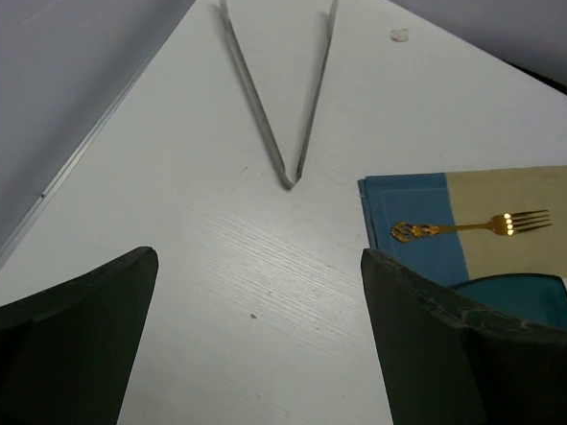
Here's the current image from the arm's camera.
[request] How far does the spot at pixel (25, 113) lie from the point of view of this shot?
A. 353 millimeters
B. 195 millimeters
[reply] A
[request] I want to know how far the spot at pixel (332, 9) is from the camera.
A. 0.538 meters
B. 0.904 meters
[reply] A
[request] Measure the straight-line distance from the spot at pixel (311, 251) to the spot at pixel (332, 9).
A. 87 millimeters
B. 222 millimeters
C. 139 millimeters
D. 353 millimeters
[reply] D
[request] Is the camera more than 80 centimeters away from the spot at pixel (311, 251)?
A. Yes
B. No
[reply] B
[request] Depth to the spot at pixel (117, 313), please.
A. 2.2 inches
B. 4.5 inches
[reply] B
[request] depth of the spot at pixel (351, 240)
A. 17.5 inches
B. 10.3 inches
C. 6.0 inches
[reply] A
